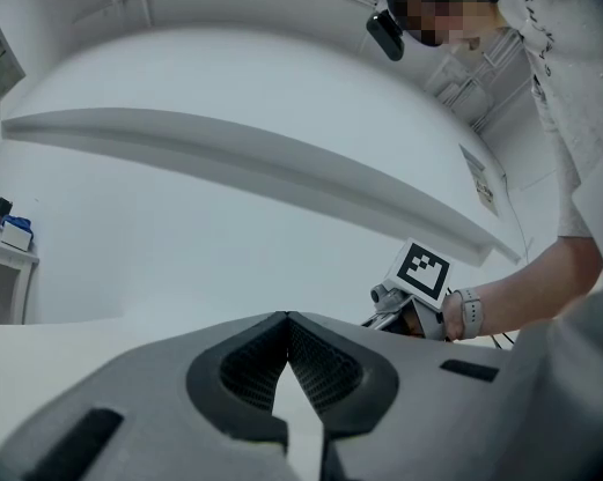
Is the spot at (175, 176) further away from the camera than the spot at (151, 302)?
yep
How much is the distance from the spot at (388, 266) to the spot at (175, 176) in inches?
about 37 in
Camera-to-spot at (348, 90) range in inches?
about 30 in
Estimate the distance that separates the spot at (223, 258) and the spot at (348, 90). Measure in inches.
about 41 in
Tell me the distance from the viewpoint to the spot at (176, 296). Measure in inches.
about 18 in
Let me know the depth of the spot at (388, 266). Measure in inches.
about 28 in
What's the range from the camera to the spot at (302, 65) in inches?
about 29 in
